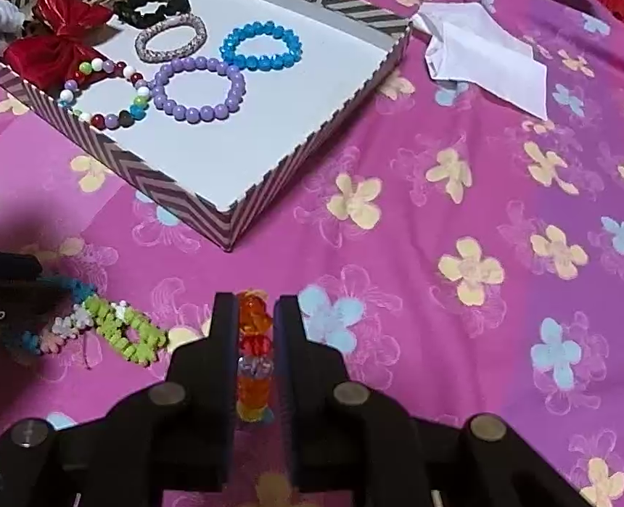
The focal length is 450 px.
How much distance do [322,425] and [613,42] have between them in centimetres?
53.8

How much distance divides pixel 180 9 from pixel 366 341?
30.2 cm

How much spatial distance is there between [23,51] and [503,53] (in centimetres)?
38.5

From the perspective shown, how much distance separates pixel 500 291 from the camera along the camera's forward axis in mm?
238

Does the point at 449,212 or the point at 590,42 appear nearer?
the point at 449,212

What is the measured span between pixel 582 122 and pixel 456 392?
10.91 inches

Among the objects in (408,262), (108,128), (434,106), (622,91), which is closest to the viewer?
(408,262)

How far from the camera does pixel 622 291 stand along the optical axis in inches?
9.74

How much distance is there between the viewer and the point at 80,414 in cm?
17.5

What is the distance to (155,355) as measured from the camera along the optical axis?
193 mm

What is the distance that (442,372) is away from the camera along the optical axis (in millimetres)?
209

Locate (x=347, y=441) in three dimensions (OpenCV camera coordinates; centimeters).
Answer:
(0.7, 3.4, 7.5)

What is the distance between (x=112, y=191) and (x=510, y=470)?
9.52 inches

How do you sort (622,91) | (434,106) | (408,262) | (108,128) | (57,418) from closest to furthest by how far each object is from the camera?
(57,418) → (408,262) → (108,128) → (434,106) → (622,91)

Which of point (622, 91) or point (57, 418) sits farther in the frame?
point (622, 91)

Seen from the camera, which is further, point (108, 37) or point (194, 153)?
point (108, 37)

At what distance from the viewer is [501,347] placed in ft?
0.721

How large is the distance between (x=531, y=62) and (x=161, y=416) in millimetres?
392

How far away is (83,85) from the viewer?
0.277 metres

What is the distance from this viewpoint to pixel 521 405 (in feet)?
0.669

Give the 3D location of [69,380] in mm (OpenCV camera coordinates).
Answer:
(-111, 64, 182)

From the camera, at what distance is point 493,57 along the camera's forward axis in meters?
0.328

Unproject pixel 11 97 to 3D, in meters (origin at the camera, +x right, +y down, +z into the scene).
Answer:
(-0.229, -0.115, 0.269)
